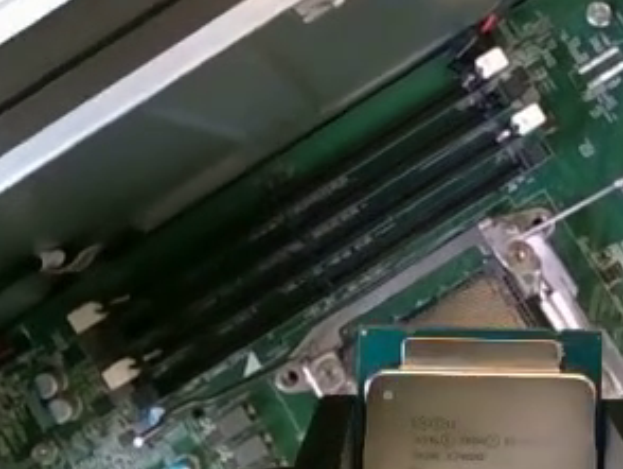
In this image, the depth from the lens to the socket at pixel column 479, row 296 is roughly 26cm.
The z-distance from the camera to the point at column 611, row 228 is 26cm.
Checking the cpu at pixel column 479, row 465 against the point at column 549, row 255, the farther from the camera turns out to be the point at column 549, row 255.
